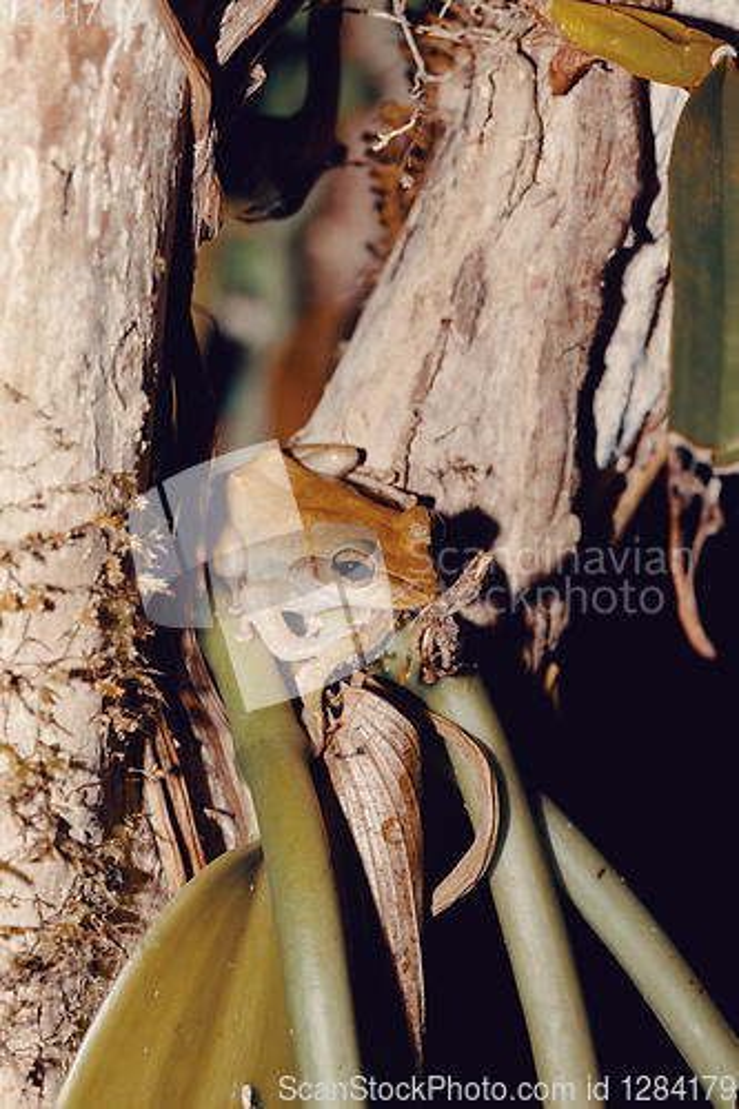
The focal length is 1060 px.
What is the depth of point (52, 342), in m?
0.151
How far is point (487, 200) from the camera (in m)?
0.204
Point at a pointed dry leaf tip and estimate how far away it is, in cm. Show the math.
Pixel: (387, 826)
Edges: (360, 688), (418, 1056)
Size in the image = √((418 - 360)² + (1056 - 688)²) = 373 px
Actual size ≈ 6.1 cm
Distance from the camera = focal length · actual size / size in the image = 1060 · 6.1 / 373 = 17.3 cm
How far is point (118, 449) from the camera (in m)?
0.162
